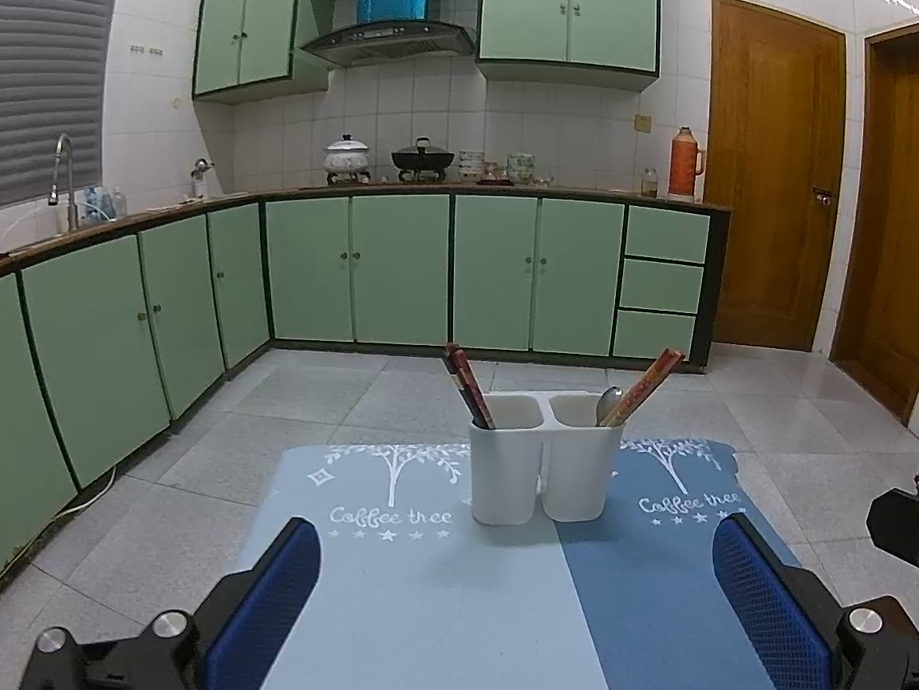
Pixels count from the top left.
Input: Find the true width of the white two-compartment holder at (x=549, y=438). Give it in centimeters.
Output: 14.2 cm
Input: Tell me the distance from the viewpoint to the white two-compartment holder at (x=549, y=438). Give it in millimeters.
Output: 455 mm
